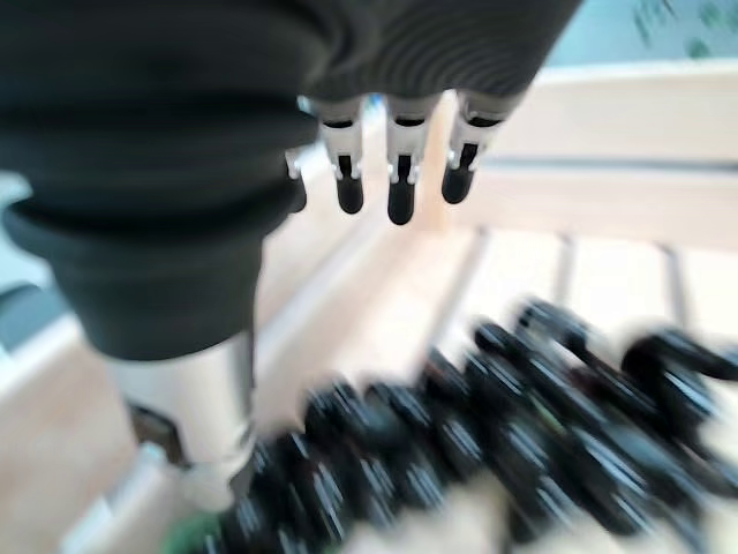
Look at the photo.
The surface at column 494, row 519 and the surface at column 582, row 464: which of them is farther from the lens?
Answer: the surface at column 494, row 519
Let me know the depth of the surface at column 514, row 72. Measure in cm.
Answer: 7.3 cm
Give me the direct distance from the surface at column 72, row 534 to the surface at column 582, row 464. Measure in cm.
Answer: 19.5 cm
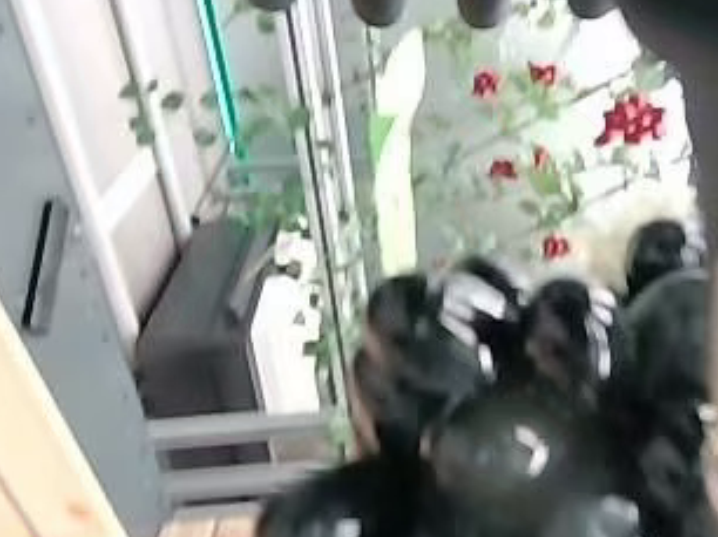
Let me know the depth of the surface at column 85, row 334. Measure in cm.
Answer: 84.4 cm
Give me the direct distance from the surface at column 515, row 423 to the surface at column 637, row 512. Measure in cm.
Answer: 2.6 cm
